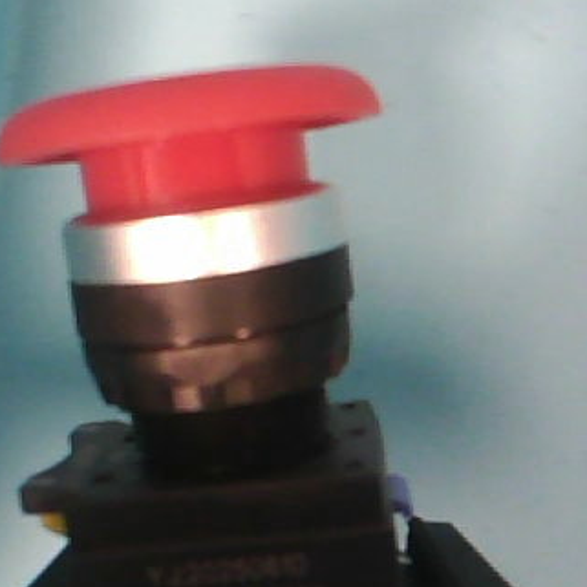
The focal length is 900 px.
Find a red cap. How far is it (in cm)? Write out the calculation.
Pixel: (191, 143)
Opposite edges: (180, 78), (198, 210)
Span in the image = √((198 − 180)² + (210 − 78)²) = 133 px
Real span ≈ 1.2 cm
Distance from the camera = focal length × real span ÷ span in the image = 900 × 1.2 ÷ 133 = 8.1 cm
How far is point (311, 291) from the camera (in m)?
0.086
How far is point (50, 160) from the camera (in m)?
0.086
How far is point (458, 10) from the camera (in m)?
0.159
